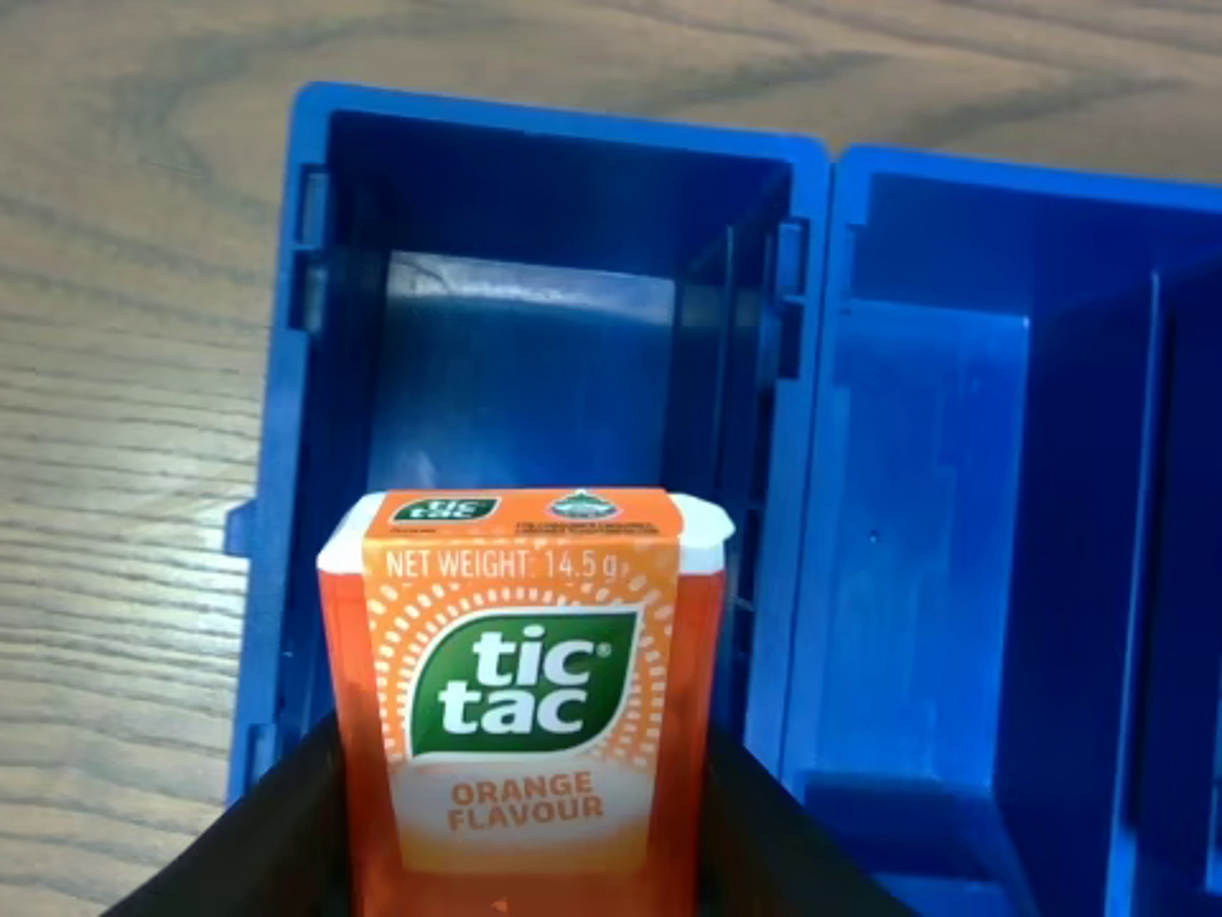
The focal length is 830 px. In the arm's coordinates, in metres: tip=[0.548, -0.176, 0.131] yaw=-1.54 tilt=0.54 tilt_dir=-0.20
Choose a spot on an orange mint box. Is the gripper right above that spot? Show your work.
Orange mint box: pixel (530, 689)
Where the gripper would land: (508, 766)
Gap right in the picture ≈ 0.001 m
Gap up in the picture ≈ 0.014 m
Picture right, in the arm's axes = (cos(yaw), sin(yaw)) = (cos(-1.54), sin(-1.54)) = (0.031, -1.000)
Picture up, in the arm's axes = (-sin(yaw), cos(yaw)) = (1.000, 0.031)
Move = gap right × picture right + gap up × picture up = 0.001 × (0.031, -1.000) + 0.014 × (1.000, 0.031) = (0.014, -0.001) m
Goal = tip + move = (0.548, -0.176) + (0.014, -0.001) = (0.562, -0.177) m
Distance to move = √(0.014² + (-0.001)²) = 0.014 m
Lined up (within 0.02 m)? 0.014 < 0.02, so yes
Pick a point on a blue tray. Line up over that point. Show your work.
Blue tray: pixel (551, 120)
Where the gripper would land: (508, 766)
Gap right in the picture ≈ 0.010 m
Gap up in the picture ≈ 0.100 m
Picture right, in the arm's axes = (cos(yaw), sin(yaw)) = (cos(-1.54), sin(-1.54)) = (0.031, -1.000)
Picture up, in the arm's axes = (-sin(yaw), cos(yaw)) = (1.000, 0.031)
Move = gap right × picture right + gap up × picture up = 0.010 × (0.031, -1.000) + 0.100 × (1.000, 0.031) = (0.100, -0.007) m
Goal = tip + move = (0.548, -0.176) + (0.100, -0.007) = (0.648, -0.183) m
Distance to move = √(0.100² + (-0.007)²) = 0.100 m
Lined up before the move (within 0.02 m)? 0.100 ≥ 0.02, so no
